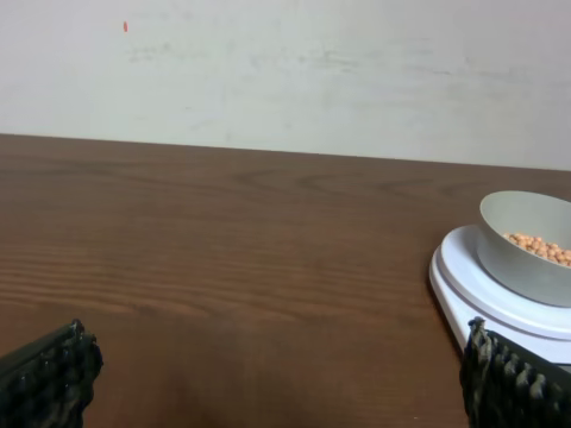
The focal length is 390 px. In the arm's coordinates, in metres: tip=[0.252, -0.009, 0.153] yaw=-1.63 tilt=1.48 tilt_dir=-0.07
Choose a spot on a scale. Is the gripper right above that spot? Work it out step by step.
Scale: at (471, 296)
Going straight down, the gripper lands: below the image
Gap right in the image ≈ 0.164 m
Gap up in the image ≈ 0.170 m
Image right, in the arm's axes = (cos(yaw), sin(yaw)) = (cos(-1.63), sin(-1.63)) = (-0.059, -0.998)
Image up, in the arm's axes = (-sin(yaw), cos(yaw)) = (0.998, -0.059)
Move = gap right * image right + gap up * image up = 0.164 * (-0.059, -0.998) + 0.170 * (0.998, -0.059) = (0.160, -0.174) m
New position = tip + move = (0.252, -0.009) + (0.160, -0.174) = (0.412, -0.183) m
Distance to move = sqrt(0.160^2 + (-0.174)^2) = 0.236 m
Lined up (within 0.02 m)? 0.236 >= 0.02, so no
